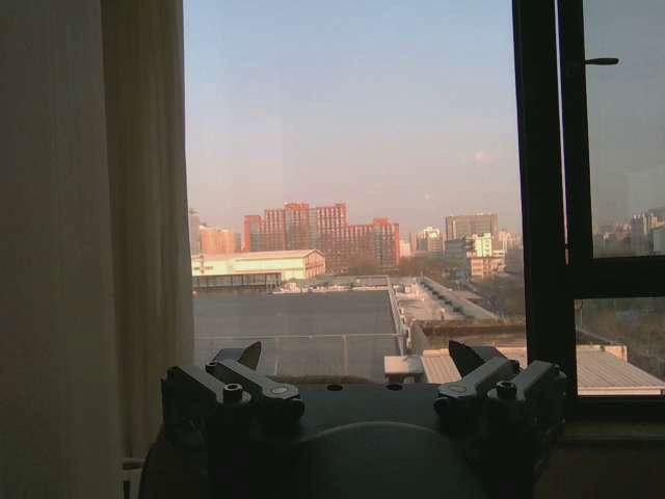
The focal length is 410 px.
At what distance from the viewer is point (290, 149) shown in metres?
1.369

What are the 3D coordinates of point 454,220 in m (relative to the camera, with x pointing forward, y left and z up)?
(1.359, -0.400, 0.113)

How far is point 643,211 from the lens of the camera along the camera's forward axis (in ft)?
4.222

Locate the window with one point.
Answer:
(353, 186)

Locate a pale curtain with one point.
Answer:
(87, 228)

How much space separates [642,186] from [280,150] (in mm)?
1164

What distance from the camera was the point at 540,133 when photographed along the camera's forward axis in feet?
4.262

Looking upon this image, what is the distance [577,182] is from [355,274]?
76.8cm

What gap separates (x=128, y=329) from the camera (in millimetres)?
1273

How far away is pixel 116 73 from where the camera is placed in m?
1.247

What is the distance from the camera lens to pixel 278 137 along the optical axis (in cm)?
136.7

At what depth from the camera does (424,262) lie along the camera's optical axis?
4.510 feet

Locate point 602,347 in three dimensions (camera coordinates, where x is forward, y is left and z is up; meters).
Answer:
(1.313, -0.866, -0.299)

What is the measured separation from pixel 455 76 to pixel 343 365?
3.380 ft

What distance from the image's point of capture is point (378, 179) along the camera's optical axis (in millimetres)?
1365

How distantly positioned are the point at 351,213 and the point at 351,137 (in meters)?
0.250
